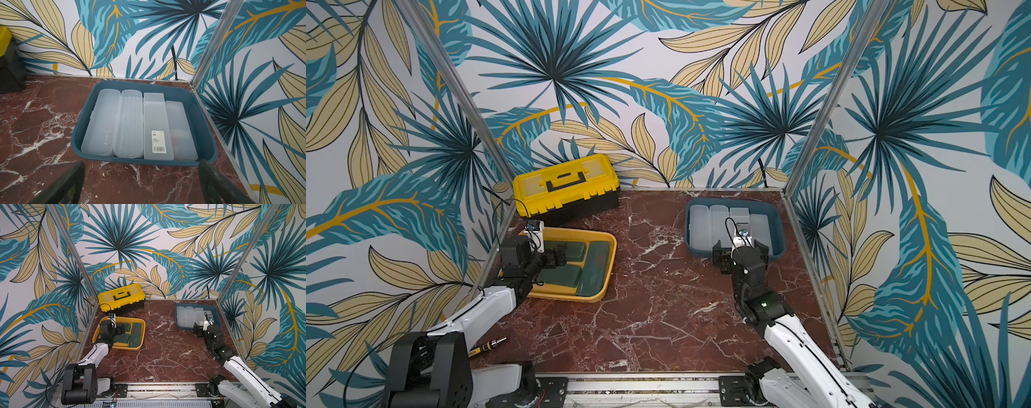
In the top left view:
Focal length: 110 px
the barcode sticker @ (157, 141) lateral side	Right
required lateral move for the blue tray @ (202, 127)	Right
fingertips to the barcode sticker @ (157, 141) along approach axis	15.5 centimeters
